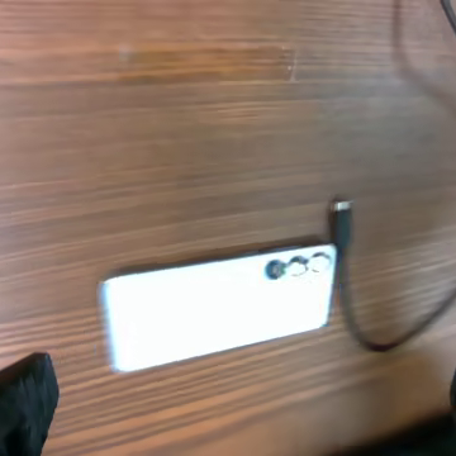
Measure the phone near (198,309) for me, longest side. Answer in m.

0.151

